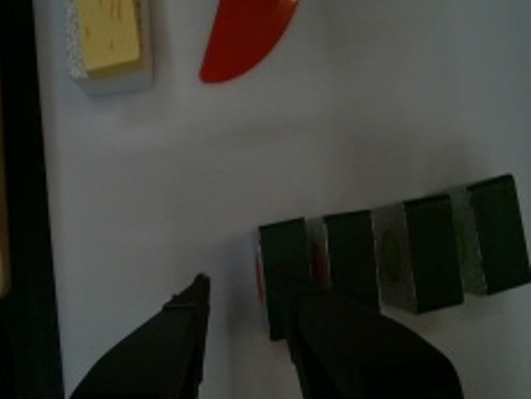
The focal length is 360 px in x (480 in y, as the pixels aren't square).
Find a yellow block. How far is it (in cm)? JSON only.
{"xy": [107, 3], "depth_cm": 17.7}
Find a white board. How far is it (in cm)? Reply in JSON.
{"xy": [331, 118], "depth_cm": 20.8}
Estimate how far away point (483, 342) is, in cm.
21.0
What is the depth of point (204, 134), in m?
0.207
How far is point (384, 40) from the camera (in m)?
0.208
